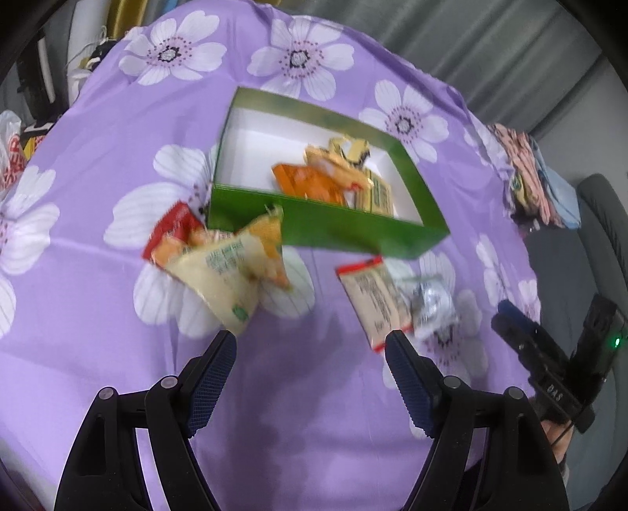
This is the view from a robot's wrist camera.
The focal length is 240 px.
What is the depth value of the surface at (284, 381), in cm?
about 17.5 centimeters

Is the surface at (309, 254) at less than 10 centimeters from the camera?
nope

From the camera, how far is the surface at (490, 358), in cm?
about 29.6 centimeters

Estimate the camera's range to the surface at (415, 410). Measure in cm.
about 7.2 centimeters

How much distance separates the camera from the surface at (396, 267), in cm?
about 29.1 centimeters

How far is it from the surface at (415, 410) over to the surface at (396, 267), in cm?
about 23.6 centimeters

